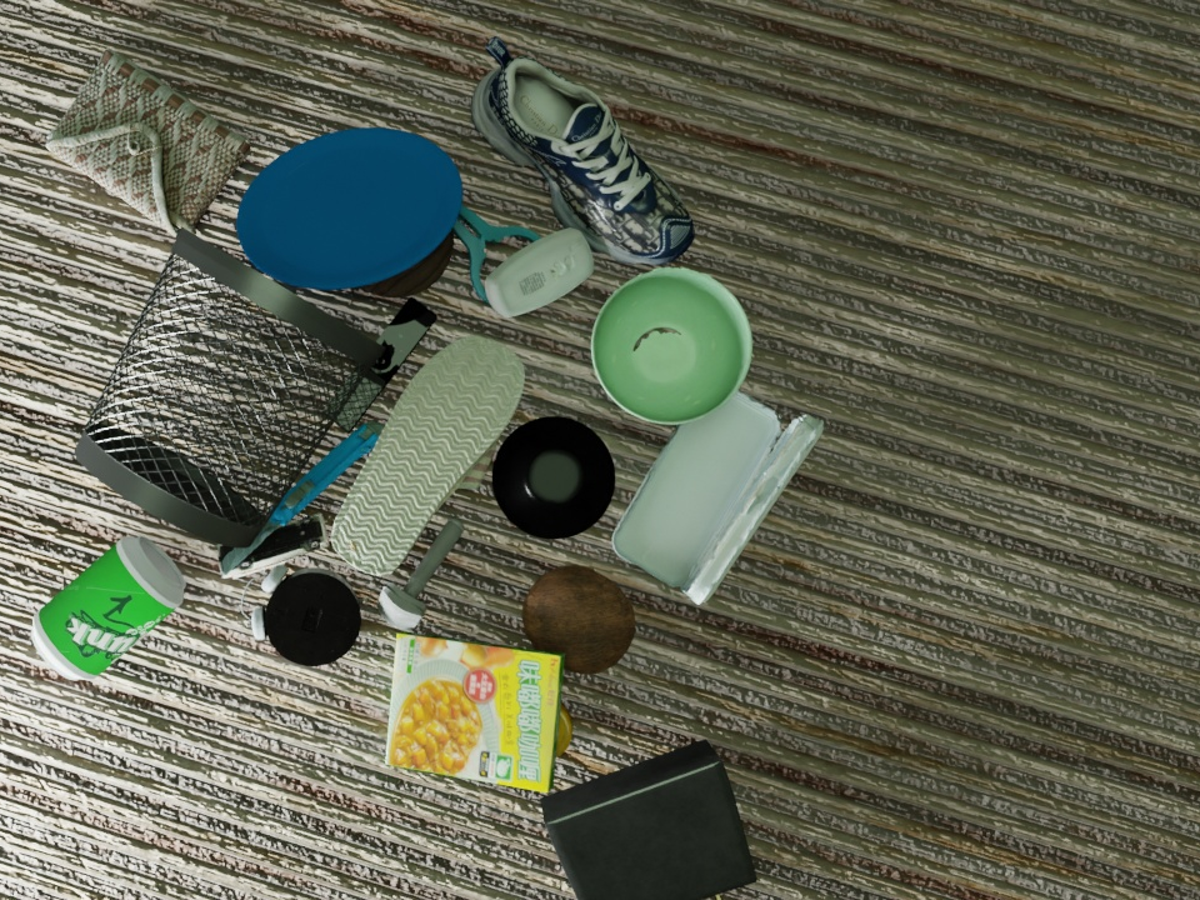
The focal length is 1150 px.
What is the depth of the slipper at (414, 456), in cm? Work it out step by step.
Edges: (501, 343), (344, 562)
True size across the line of sight: about 26.8 cm
Size in the image = sqrt((501 - 344)^2 + (562 - 343)^2) = 269 px
Distance = focal length * true size / size in the image = 1150 * 26.8 / 269 = 114.6 cm
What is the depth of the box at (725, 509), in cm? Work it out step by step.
Edges: (765, 405), (650, 575)
True size across the line of sight: about 19.6 cm
Size in the image = sqrt((765 - 650)^2 + (575 - 405)^2) = 205 px
Distance = focal length * true size / size in the image = 1150 * 19.6 / 205 = 110.0 cm
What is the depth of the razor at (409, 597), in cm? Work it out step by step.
Edges: (452, 518), (400, 630)
True size across the line of sight: about 12.2 cm
Size in the image = sqrt((452 - 400)^2 + (630 - 518)^2) = 123 px
Distance = focal length * true size / size in the image = 1150 * 12.2 / 123 = 114.1 cm
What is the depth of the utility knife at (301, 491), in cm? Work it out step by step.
Edges: (220, 571), (379, 424)
True size across the line of sight: about 21.7 cm
Size in the image = sqrt((379 - 220)^2 + (571 - 424)^2) = 217 px
Distance = focal length * true size / size in the image = 1150 * 21.7 / 217 = 115.0 cm
